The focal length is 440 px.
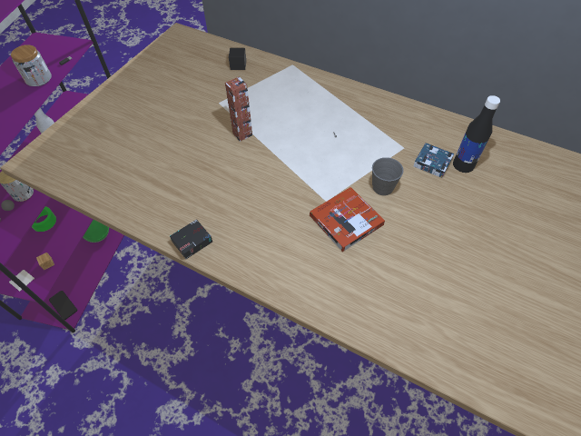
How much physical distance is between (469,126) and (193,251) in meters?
0.764

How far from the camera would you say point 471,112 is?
1.548 m

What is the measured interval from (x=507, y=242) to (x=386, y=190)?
12.77 inches

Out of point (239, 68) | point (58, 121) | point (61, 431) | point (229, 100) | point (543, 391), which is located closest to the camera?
point (543, 391)

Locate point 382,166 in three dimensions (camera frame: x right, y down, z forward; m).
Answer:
(0.246, -0.137, 1.177)

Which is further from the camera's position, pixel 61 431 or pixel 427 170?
pixel 61 431

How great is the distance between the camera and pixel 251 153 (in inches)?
50.22

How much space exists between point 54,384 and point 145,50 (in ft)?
4.506

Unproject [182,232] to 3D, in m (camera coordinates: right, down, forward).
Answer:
(-0.265, 0.035, 1.086)

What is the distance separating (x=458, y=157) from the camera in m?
1.203

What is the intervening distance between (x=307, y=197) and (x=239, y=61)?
1.931 ft

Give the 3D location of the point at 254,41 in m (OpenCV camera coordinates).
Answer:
(-0.146, -0.718, 1.791)

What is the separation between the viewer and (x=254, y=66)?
1.506 m

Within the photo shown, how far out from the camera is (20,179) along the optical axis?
4.062 feet

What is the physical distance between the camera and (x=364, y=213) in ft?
3.682

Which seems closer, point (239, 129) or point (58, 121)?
point (239, 129)

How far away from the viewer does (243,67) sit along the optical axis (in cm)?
148.7

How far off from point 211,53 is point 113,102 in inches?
15.06

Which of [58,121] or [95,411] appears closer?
[58,121]

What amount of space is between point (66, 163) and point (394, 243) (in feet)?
3.078

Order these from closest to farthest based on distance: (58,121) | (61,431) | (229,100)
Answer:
1. (229,100)
2. (58,121)
3. (61,431)

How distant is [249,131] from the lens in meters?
1.294

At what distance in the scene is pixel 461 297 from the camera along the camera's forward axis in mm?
1011
